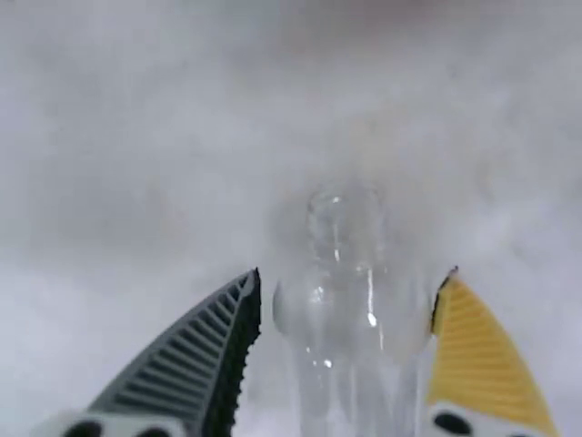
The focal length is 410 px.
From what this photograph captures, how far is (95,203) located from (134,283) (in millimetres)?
30

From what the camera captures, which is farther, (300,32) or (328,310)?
(328,310)

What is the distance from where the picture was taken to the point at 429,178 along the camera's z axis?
0.12 metres

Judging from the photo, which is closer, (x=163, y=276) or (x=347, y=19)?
(x=347, y=19)

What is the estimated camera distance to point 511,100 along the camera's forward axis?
0.365ft

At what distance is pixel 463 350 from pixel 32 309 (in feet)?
0.46

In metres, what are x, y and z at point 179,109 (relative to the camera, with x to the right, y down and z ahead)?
(-0.031, -0.030, 0.113)

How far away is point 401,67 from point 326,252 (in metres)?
0.06

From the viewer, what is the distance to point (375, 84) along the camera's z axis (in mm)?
110

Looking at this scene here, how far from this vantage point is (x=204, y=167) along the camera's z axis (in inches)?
4.74

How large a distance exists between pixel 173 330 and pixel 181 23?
3.01 inches

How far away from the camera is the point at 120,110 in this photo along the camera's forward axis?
0.11 metres

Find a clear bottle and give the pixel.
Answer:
(350, 301)

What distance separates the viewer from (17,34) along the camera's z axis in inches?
4.16

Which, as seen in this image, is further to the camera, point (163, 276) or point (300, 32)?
point (163, 276)

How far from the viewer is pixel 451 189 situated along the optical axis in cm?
12.2

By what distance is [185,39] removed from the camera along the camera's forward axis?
10.6 cm

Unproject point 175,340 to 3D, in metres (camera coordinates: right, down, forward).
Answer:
(-0.027, 0.029, 0.097)
